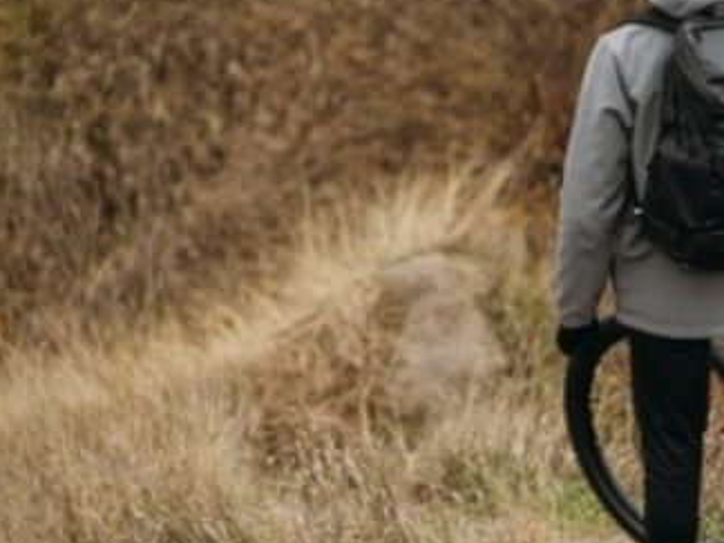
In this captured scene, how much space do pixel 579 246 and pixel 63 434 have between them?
4594 millimetres

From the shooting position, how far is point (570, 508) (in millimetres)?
6704

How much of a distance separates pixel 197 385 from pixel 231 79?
7.94 m

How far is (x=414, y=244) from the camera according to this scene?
12752 millimetres

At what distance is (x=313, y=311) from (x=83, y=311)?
3.50 meters

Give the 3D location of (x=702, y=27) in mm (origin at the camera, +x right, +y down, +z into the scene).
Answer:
(910, -651, 4288)

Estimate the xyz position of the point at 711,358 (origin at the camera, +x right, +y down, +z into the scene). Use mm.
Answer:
(1103, 275, 5082)

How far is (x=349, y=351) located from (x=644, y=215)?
7.27 m

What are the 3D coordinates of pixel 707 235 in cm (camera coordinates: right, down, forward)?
(93, -10, 435)

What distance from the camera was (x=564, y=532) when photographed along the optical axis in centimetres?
631

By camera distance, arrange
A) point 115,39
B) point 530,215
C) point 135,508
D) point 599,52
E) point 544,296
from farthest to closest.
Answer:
point 115,39
point 530,215
point 544,296
point 135,508
point 599,52

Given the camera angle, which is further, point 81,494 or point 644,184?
point 81,494

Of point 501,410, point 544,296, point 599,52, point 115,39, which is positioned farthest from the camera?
point 115,39

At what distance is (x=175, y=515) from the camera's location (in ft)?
21.7

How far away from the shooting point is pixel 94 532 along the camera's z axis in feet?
21.5

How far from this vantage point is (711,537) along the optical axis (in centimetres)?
597

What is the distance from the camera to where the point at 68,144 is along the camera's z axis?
17.4 meters

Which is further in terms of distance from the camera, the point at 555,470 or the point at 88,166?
the point at 88,166

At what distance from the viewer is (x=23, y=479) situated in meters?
7.70

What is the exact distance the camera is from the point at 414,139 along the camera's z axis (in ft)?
56.9

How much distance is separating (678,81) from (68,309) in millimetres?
11403

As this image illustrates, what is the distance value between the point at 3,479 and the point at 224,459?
1.45 m

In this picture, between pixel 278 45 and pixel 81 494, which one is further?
pixel 278 45
